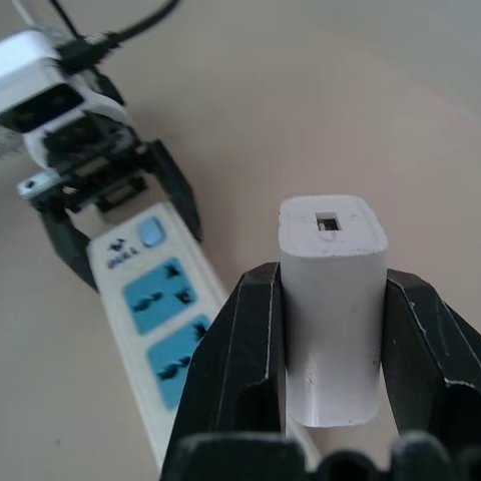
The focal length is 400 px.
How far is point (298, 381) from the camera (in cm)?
9.2
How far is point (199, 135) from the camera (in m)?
0.313
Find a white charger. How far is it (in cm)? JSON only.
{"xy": [331, 302], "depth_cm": 8.1}
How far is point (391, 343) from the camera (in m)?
0.082
